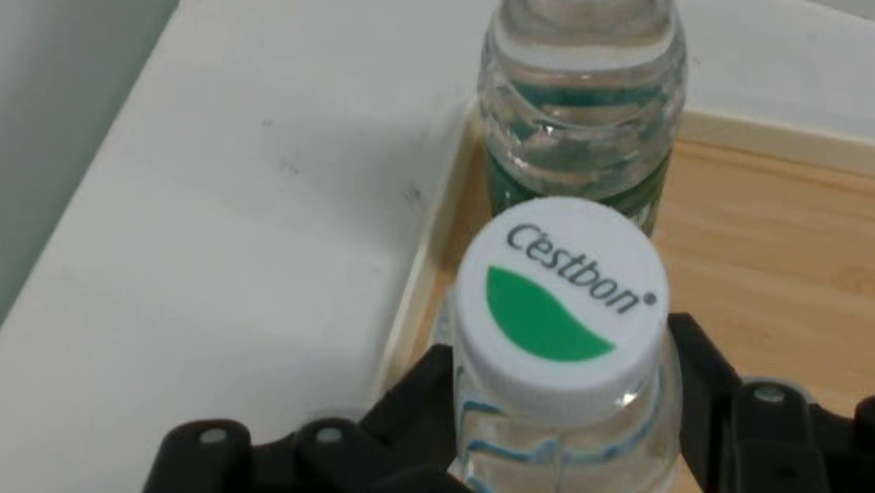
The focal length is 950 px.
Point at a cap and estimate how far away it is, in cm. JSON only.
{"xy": [561, 287], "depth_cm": 15.8}
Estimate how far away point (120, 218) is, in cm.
41.7
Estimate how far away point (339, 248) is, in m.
0.399
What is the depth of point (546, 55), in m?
0.245
